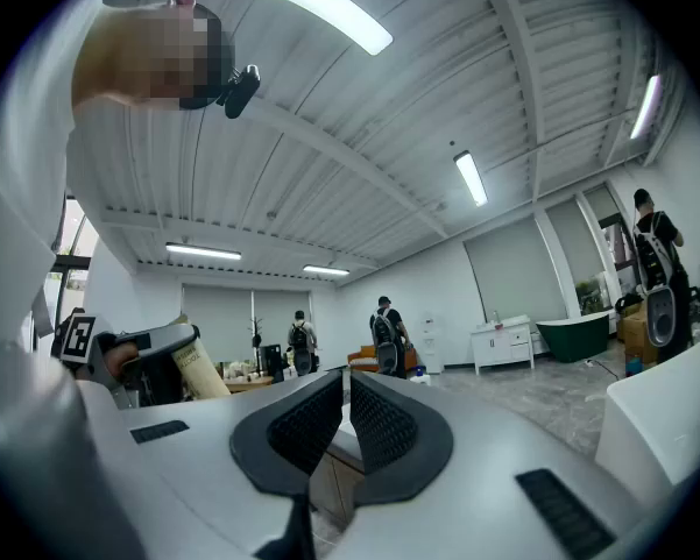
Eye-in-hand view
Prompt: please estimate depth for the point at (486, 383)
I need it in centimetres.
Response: 194.7 cm or so.

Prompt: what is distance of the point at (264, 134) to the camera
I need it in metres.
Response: Around 1.230 m.

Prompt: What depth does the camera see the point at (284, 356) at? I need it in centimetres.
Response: The point at (284, 356) sits about 414.6 cm away.

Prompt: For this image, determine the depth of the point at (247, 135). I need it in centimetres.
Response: Somewhere near 118.9 cm.

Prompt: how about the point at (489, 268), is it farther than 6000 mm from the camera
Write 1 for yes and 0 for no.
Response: 0

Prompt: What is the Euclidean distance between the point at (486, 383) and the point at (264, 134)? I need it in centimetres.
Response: About 398.7 cm, straight-line.

